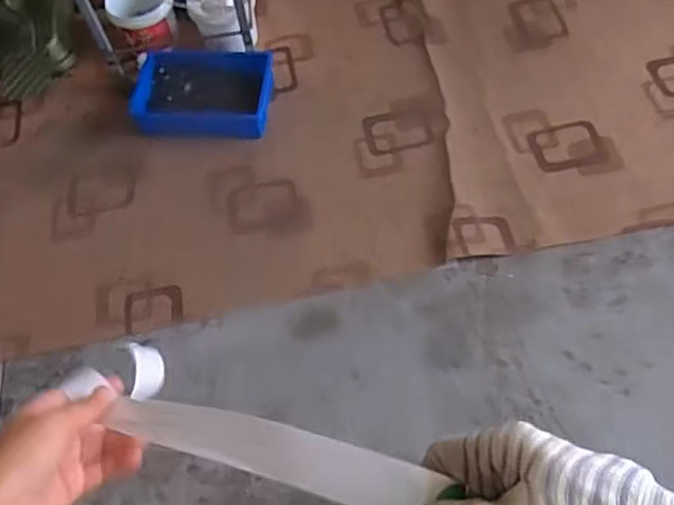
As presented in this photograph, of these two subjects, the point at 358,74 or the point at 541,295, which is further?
the point at 358,74

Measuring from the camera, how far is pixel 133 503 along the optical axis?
4.405 ft

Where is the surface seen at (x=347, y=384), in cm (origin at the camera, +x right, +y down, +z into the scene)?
(2.3, 27.7, 139.1)

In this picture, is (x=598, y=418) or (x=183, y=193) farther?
(x=183, y=193)

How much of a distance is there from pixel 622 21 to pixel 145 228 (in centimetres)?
144.9

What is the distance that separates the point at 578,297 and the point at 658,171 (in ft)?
1.410

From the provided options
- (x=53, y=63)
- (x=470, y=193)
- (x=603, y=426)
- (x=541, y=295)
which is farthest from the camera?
(x=53, y=63)

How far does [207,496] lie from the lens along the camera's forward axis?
4.344 feet

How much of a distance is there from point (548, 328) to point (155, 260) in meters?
0.923

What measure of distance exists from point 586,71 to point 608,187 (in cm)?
36.0

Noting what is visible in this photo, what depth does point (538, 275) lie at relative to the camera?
4.936 feet

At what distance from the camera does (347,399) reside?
1375 mm

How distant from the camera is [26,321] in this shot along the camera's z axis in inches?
59.64

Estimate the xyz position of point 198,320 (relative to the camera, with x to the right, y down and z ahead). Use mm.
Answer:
(-319, 155, 1528)

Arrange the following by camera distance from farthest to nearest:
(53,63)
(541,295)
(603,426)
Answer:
(53,63), (541,295), (603,426)

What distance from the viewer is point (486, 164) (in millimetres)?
1656

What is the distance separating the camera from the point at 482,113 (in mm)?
1741

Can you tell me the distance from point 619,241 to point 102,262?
123.3 cm

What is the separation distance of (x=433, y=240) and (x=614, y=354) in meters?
0.457

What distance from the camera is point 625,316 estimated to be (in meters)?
1.423

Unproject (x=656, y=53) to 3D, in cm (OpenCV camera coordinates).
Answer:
(87.5, -54.5, 181.7)

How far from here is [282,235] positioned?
1.618 meters
